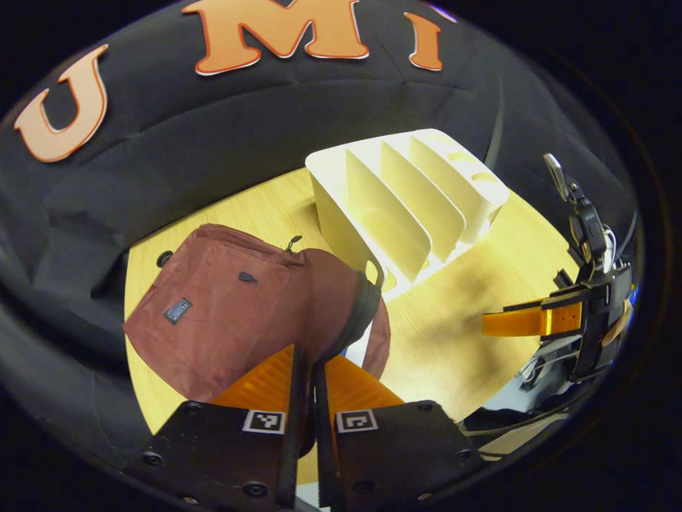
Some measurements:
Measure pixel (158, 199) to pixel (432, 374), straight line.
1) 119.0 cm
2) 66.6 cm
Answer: 2
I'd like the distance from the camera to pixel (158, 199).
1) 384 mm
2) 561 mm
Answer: 1
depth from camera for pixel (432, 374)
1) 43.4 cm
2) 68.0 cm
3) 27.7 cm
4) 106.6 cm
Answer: 3
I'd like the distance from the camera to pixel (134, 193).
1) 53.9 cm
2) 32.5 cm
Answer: 2
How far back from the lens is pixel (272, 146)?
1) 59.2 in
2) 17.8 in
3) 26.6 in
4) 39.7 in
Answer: 2
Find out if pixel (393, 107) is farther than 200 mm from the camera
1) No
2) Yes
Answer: 2
